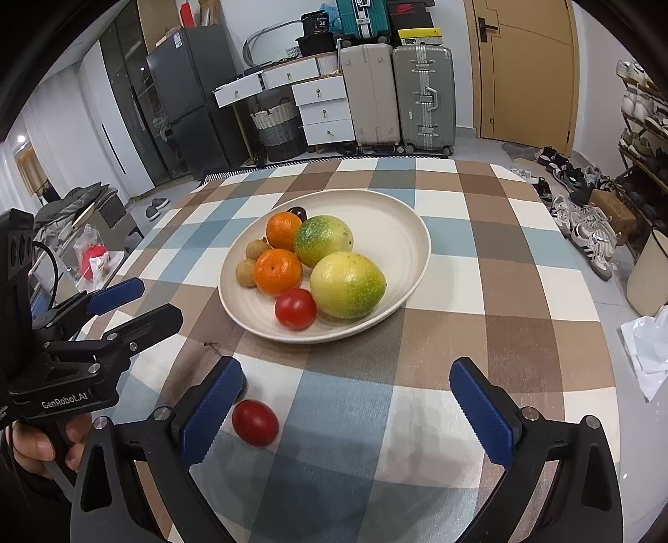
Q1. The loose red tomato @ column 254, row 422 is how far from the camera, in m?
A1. 0.157 meters

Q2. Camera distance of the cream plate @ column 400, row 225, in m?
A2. 0.292 meters

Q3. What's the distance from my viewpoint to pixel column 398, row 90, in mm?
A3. 1368 millimeters

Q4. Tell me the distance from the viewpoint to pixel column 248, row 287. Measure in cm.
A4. 27.9 centimeters

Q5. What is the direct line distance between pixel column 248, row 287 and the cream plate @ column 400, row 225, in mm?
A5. 191 millimeters

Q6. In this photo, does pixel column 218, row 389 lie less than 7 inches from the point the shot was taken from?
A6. yes

